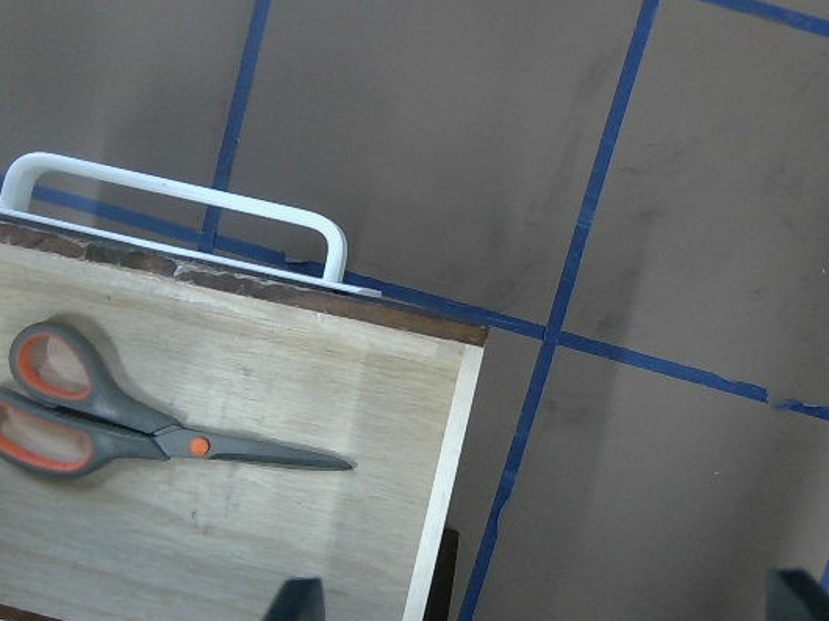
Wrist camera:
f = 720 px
What movement along the gripper's own three axes takes its tips to the white handle @ (30, 166)? Answer: Left by 23.2 cm, then up by 11.6 cm, then forward by 19.9 cm.
how far left or right do the fingers have to go to be in line with the scissors @ (85, 423) Answer: Left by 22.5 cm.
Tell me how much farther the gripper must advance to line up with the scissors @ (85, 423). Answer: Approx. 22.3 cm.
